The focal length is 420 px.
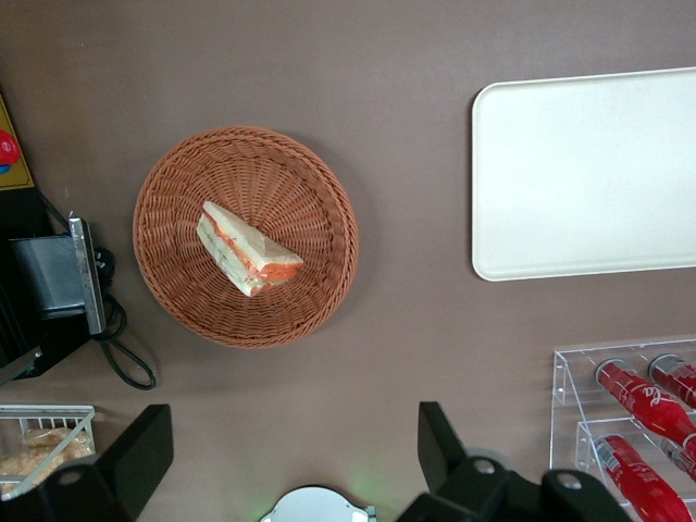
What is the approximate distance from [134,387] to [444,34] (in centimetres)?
68.6

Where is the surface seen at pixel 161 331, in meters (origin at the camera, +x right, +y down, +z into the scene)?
(-0.290, 0.099, 0.643)

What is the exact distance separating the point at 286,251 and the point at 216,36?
28.6 cm

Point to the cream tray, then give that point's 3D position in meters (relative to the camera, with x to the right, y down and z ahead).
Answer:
(588, 174), at (0.323, -0.125, 0.571)

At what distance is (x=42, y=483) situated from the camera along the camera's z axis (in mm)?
97

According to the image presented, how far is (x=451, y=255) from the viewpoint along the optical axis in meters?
0.605

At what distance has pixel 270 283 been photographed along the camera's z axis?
1.660ft

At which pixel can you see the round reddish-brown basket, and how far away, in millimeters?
[295, 174], 563 millimeters

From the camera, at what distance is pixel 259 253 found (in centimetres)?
49.1

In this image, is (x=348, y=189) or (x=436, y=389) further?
(x=436, y=389)

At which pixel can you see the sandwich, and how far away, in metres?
[246,250], 0.495 metres

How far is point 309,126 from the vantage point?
55.9 centimetres

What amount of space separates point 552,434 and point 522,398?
88mm

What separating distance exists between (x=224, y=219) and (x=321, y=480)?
18.72 inches

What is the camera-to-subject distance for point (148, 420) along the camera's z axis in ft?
0.424

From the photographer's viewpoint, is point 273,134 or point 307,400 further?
point 307,400

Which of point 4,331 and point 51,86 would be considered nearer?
point 4,331

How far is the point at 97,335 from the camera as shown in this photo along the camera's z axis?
2.052 ft

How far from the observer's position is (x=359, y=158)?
570 mm

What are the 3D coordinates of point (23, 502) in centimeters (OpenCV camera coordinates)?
(-7.5, 5.4, 9.6)
